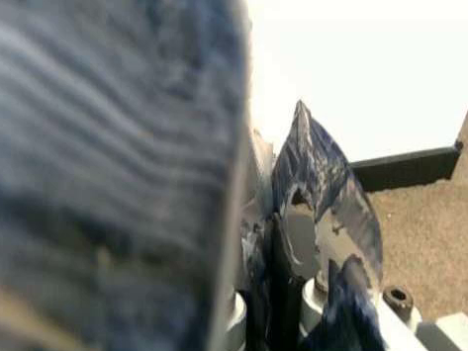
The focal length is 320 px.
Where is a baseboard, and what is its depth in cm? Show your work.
Position in the image: (426, 166)
Edge pixels: (406, 154), (412, 185)
Apparent size = √((412 − 406)² + (185 − 154)²) = 32 px
Actual size ≈ 4.9 cm
Distance from the camera = focal length × actual size ÷ apparent size = 320 × 4.9 ÷ 32 = 49.0 cm
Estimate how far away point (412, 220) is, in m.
0.506
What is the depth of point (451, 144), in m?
0.524
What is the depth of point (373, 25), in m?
0.405
